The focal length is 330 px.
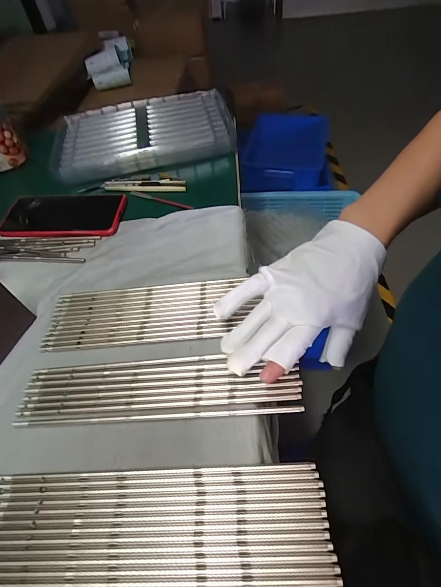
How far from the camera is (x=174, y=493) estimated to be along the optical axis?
0.247 meters

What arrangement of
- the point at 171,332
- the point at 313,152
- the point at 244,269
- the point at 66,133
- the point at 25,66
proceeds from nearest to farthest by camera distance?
the point at 171,332 → the point at 244,269 → the point at 66,133 → the point at 25,66 → the point at 313,152

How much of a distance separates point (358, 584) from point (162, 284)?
1.111 ft

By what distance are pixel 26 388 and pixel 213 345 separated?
182 mm

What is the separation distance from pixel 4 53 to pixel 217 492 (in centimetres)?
128.4

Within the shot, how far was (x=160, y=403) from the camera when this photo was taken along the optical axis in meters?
0.289

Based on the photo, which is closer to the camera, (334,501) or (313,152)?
(334,501)

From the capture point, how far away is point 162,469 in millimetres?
259

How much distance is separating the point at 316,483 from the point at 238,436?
6.6 cm

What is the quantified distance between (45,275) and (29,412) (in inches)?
6.51

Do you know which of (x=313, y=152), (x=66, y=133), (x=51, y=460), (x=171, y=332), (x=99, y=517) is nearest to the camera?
(x=99, y=517)

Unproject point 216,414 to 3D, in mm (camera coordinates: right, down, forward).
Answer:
(-3, 104, 280)

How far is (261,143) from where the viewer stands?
1.523 metres

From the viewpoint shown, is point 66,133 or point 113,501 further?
point 66,133

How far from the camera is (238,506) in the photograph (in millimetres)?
239

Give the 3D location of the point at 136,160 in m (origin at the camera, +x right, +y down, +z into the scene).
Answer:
(-0.125, -0.199, 0.485)

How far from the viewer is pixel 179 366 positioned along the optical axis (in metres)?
0.307

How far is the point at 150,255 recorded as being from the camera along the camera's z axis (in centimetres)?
39.1

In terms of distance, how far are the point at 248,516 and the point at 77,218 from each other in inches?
19.23

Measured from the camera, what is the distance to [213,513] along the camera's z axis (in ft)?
0.780

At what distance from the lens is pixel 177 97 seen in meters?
0.571

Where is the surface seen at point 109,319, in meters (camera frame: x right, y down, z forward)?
(-0.118, 0.027, 0.345)

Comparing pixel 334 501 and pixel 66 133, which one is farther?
pixel 66 133
